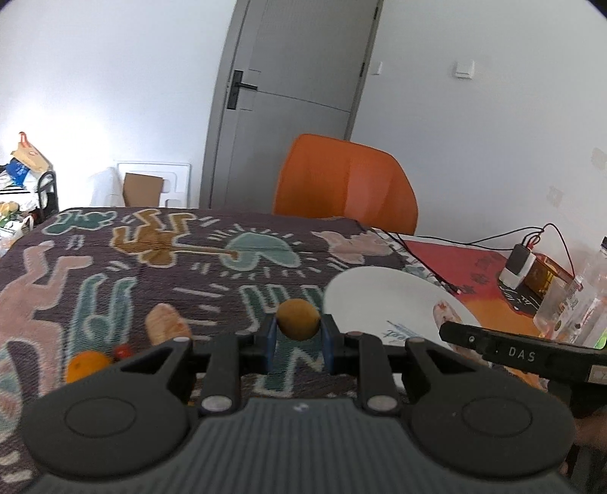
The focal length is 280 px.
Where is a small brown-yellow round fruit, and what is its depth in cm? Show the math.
Pixel: (298, 319)
Edges: (276, 319), (319, 319)
Size in pixels = 319 - 276 = 43 px
Physical size ~ 2.1 cm
Distance = focal length * physical size / size in pixels = 280 * 2.1 / 43 = 13.7 cm
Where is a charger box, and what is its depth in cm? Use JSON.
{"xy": [518, 270], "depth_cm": 52.2}
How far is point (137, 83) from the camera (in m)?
1.170
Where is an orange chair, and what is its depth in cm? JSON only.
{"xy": [345, 186], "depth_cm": 84.2}
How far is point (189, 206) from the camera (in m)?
1.624
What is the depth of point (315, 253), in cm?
43.1
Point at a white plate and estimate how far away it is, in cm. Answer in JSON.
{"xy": [379, 300], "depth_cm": 34.0}
